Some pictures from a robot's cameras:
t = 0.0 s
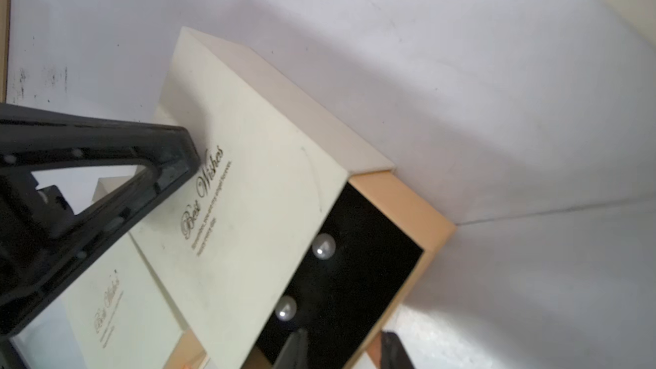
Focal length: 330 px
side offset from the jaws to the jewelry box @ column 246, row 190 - 1.3 inches to the left.
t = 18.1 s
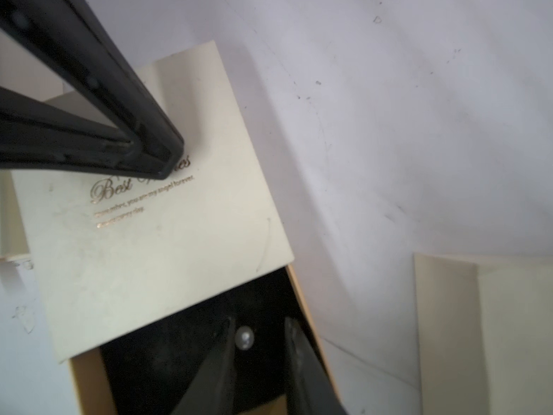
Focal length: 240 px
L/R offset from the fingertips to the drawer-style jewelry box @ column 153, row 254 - 1.6 inches to the left.
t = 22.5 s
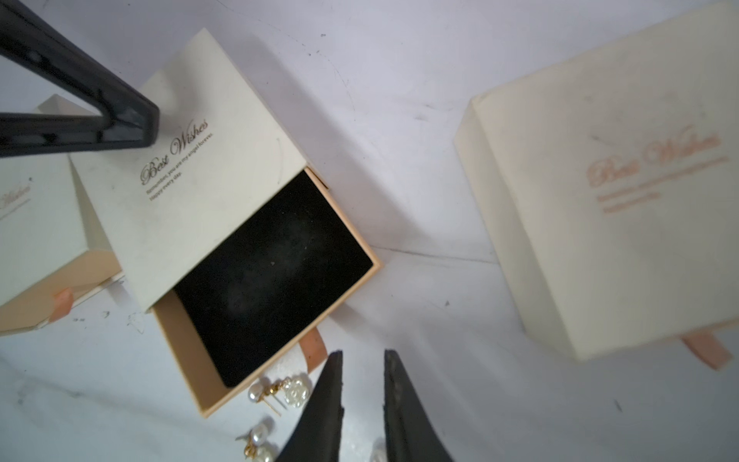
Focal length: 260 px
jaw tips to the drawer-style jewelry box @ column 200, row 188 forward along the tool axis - 1.8 inches.
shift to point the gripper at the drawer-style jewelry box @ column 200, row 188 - 2.8 inches to the left, 2.0 inches up.
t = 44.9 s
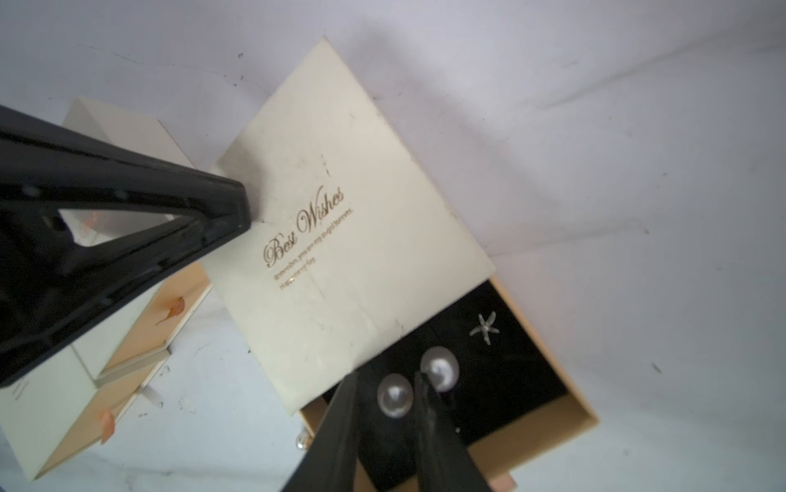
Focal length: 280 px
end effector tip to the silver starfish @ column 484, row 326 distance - 1.6 inches.
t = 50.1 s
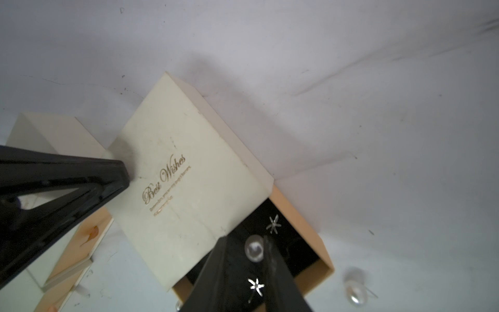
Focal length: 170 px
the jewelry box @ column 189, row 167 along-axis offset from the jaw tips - 1.0 inches.
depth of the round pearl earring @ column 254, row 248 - 4.2 inches.
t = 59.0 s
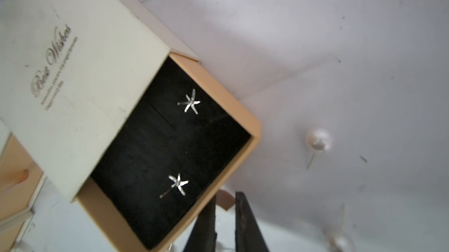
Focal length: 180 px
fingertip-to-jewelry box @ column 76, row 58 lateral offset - 2.8 inches to the left.
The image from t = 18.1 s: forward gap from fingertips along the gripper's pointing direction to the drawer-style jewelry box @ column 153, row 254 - 0.3 inches.
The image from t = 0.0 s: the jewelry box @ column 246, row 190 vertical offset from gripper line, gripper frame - 1.2 inches up.
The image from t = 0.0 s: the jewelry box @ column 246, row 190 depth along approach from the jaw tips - 1.4 inches.
